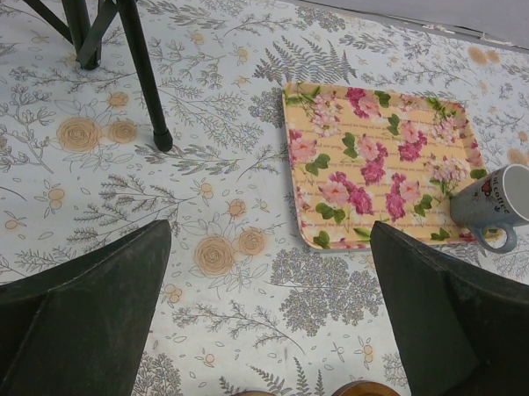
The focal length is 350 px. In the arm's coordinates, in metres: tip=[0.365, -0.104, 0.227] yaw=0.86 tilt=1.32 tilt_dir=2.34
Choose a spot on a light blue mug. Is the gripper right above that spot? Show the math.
Light blue mug: pixel (506, 198)
Going straight down, the gripper lands at: (202, 292)
Error right in the image ≈ 0.302 m
Error up in the image ≈ 0.097 m
Image right, in the arm's axes = (cos(yaw), sin(yaw)) = (cos(0.86), sin(0.86)) = (0.652, 0.758)
Image up, in the arm's axes = (-sin(yaw), cos(yaw)) = (-0.758, 0.652)
Move = error right × image right + error up × image up = 0.302 × (0.652, 0.758) + 0.097 × (-0.758, 0.652) = (0.123, 0.292) m
Target = tip + move = (0.365, -0.104) + (0.123, 0.292) = (0.488, 0.188) m
Distance to move = √(0.123² + 0.292²) = 0.317 m
Lined up (within 0.02 m)? 0.317 ≥ 0.02, so no
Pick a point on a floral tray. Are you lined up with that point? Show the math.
Floral tray: pixel (383, 156)
Going straight down, the gripper lands at: (202, 292)
Error right in the image ≈ 0.216 m
Error up in the image ≈ 0.178 m
Image right, in the arm's axes = (cos(yaw), sin(yaw)) = (cos(0.86), sin(0.86)) = (0.652, 0.758)
Image up, in the arm's axes = (-sin(yaw), cos(yaw)) = (-0.758, 0.652)
Move = error right × image right + error up × image up = 0.216 × (0.652, 0.758) + 0.178 × (-0.758, 0.652) = (0.006, 0.280) m
Target = tip + move = (0.365, -0.104) + (0.006, 0.280) = (0.371, 0.176) m
Distance to move = √(0.006² + 0.280²) = 0.280 m
Lined up (within 0.02 m)? 0.280 ≥ 0.02, so no
